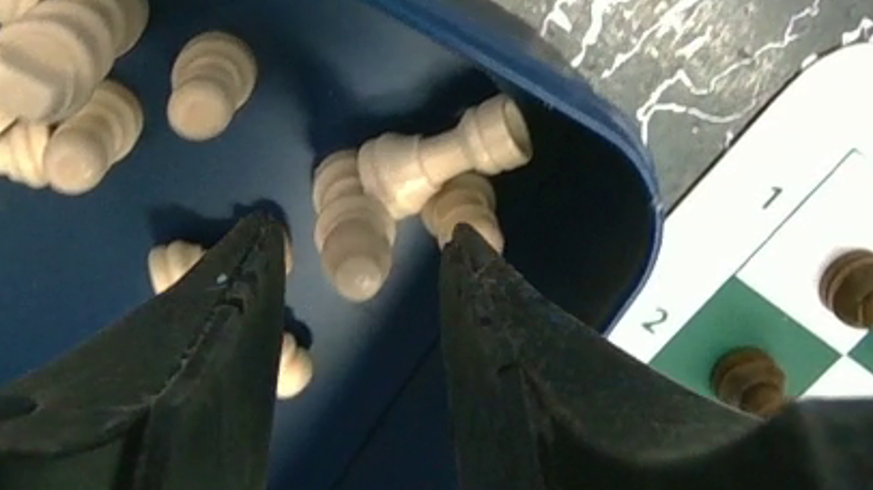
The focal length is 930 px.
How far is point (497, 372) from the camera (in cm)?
8.4
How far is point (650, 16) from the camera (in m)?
0.187
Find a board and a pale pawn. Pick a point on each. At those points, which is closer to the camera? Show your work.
Board: at (867, 168), depth ≈ 20.0 cm
Pale pawn: at (411, 164), depth ≈ 17.1 cm
Depths: 17.1 < 20.0
Closer: pale pawn
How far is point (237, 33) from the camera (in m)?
0.181
